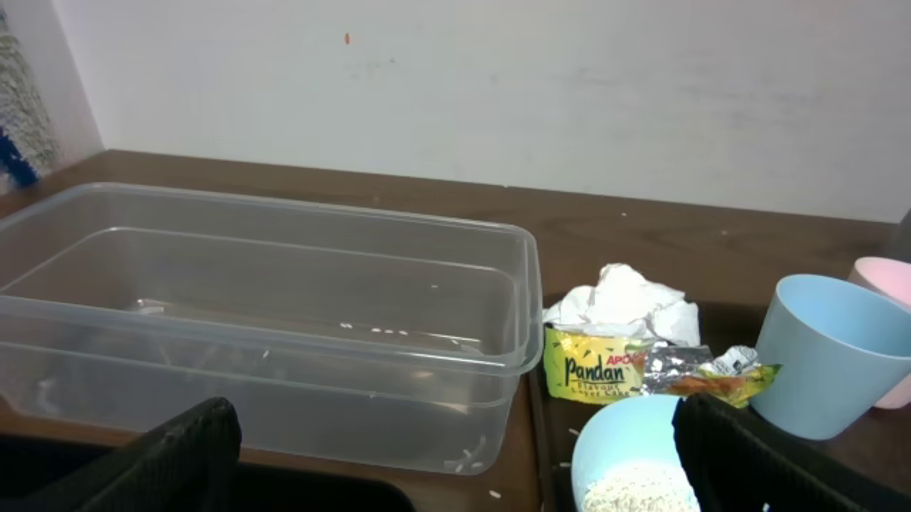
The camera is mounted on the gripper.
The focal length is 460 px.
Prompt: The pale pink cup seen at (x=880, y=275) is on the left or the right of the end effector?
Response: right

Prompt: Say how far the tool tip is from the yellow-green packet seen at (x=592, y=363). Measure in inches. Leave out the unit.
Response: 9.8

Prompt: Should the jaws be shifted right to match up with the light-blue cup seen at (x=833, y=343)? (Y/N)
Response: Y

Prompt: How far forward, along the gripper's axis, is the tissue seen at (x=631, y=307) from the tips of the jaws, in inches? Leave out the unit.
Response: 9.0

Prompt: depth from camera for the light-blue cup seen at (x=833, y=343)
Measure in inches. Leave out the unit.
Response: 9.5

Prompt: gripper to the tissue seen at (x=631, y=307): go left or go right?
Response: right

